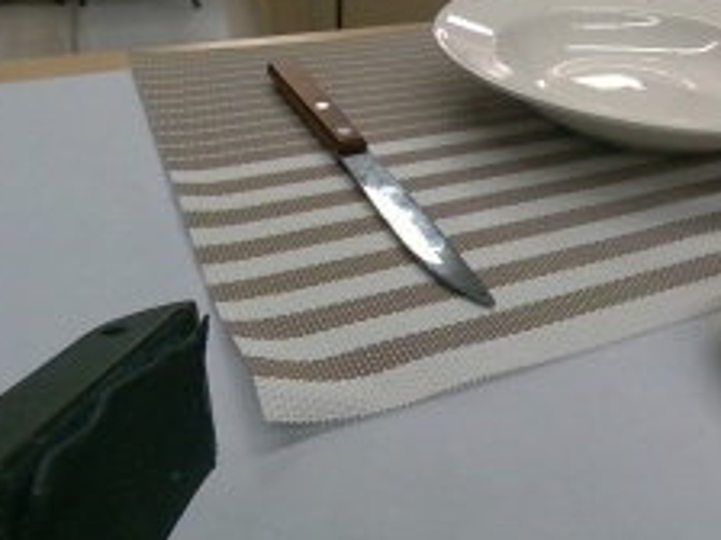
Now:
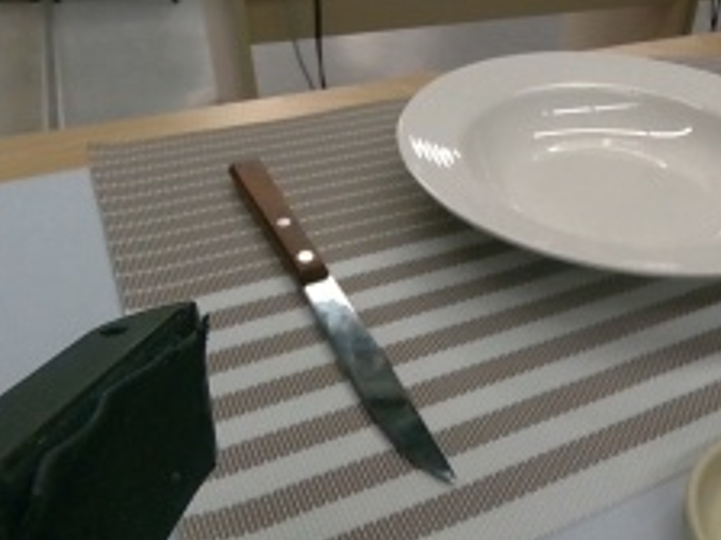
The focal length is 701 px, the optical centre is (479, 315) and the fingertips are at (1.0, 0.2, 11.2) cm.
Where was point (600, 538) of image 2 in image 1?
[639, 355]
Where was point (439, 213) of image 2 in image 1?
[471, 110]
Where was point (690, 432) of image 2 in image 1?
out of view
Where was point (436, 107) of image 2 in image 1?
[467, 13]
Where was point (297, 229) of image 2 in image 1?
[336, 111]
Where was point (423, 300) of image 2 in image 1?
[459, 174]
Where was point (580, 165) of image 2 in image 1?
[612, 70]
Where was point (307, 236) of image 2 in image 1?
[345, 117]
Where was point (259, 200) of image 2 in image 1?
[297, 90]
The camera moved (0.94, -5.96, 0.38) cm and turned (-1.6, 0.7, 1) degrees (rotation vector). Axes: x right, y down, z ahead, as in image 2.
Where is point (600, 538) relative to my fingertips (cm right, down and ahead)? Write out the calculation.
Same point in image 1: (639, 355)
Lens distortion: small
Corrected for the turn = (639, 355) rotated by (1.6, -0.7, -1) degrees = (630, 333)
Shift in y = 333 - 538 = -205 px
Pixels from centre = 333 - 315 = 18 px
Depth = (focal length * move down - pixels from centre * move ahead) / shift = (701 * (-5.96) - 18 * 0.38) / (-205) = (-4177.96 - 6.84) / (-205) = -4184.8 / (-205) = 20.4 cm
Right of the camera = (x - centre x) * depth / focal length = (600 - 479) * 20.4 / 701 = 3.5 cm
Down from the camera = (y - centre y) * depth / focal length = (538 - 315) * 20.4 / 701 = 6.5 cm
From the fingertips = (right, down, depth) - fingertips = (3.5, 6.5, 20.4) - (1.0, 0.2, 11.2) = (2.5, 6.3, 9.2) cm
Is that point where the fingertips would close? no
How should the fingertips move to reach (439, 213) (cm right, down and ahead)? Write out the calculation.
Same point in image 1: (471, 110)
Lens distortion: small
Corrected for the turn = (471, 110) rotated by (1.6, -0.7, -1) degrees = (459, 89)
Shift in y = 89 - 213 = -124 px
Pixels from centre = 89 - 315 = -226 px
Depth = (focal length * move down - pixels from centre * move ahead) / shift = (701 * (-5.96) - (-226) * 0.38) / (-124) = (-4177.96 - (-85.88)) / (-124) = -4092.08 / (-124) = 33.0 cm
Right of the camera = (x - centre x) * depth / focal length = (439 - 479) * 33.0 / 701 = -1.9 cm
Down from the camera = (y - centre y) * depth / focal length = (213 - 315) * 33.0 / 701 = -4.8 cm
From the fingertips = (right, down, depth) - fingertips = (-1.9, -4.8, 33.0) - (1.0, 0.2, 11.2) = (-2.9, -5.0, 21.8) cm
Is that point where the fingertips would close? no
